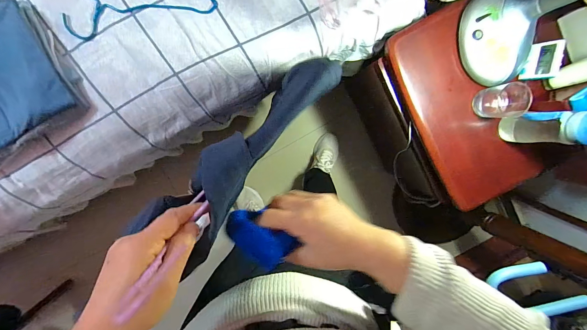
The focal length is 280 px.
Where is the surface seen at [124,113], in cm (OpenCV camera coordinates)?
(-36.8, -11.2, 61.1)

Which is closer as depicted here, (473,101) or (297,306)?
(297,306)

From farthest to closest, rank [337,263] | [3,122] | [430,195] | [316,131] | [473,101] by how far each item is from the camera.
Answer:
1. [316,131]
2. [430,195]
3. [473,101]
4. [3,122]
5. [337,263]

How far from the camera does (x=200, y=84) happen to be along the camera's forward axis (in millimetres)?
616

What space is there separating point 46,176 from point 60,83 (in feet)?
0.738

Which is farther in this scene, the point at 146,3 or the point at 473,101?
the point at 473,101

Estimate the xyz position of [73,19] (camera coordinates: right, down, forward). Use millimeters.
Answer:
(-443, -293, 566)

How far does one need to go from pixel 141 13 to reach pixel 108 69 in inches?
5.33

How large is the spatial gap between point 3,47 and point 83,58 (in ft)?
0.414

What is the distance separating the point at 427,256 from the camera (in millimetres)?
274

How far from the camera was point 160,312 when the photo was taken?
231 millimetres

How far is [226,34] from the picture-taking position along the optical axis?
1.923 ft

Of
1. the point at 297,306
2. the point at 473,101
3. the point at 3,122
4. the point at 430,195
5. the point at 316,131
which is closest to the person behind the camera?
the point at 297,306

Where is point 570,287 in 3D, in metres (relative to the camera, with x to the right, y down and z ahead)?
(1.122, 0.499, 1.140)

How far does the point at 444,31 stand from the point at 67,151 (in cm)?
87.3

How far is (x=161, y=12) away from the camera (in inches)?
22.62

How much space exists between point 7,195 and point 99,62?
37.6 centimetres

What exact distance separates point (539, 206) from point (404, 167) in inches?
25.63

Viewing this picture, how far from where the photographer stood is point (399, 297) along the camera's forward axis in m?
0.271

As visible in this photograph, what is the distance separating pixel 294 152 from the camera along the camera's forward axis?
1227 millimetres

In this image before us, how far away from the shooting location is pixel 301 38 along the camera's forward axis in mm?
601

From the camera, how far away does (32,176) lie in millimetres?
633

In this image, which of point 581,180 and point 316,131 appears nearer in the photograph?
point 581,180
